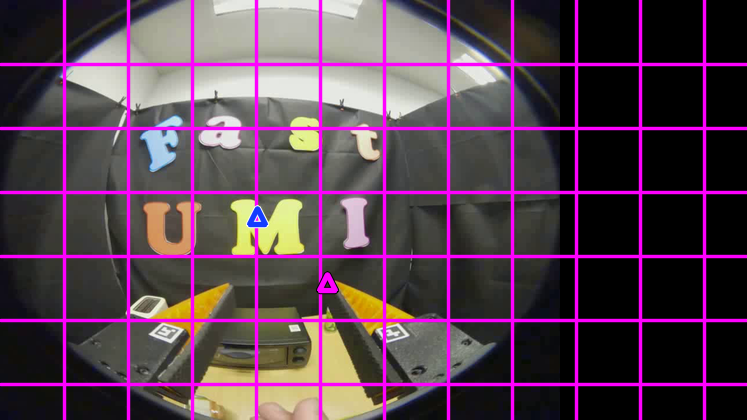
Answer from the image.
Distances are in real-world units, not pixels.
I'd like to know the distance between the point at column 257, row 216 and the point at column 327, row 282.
~0.525 m
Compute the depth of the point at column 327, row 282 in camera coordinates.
~0.874 m
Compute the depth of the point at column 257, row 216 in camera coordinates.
~0.890 m
